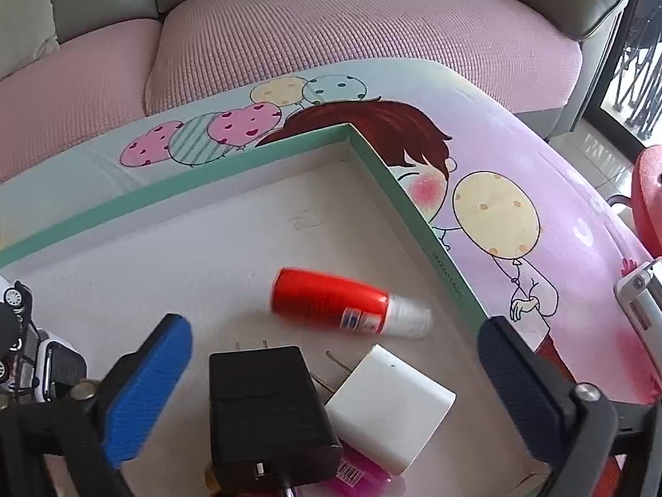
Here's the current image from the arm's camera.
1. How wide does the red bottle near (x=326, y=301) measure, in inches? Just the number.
0.9
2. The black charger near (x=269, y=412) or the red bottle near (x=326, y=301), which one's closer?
black charger
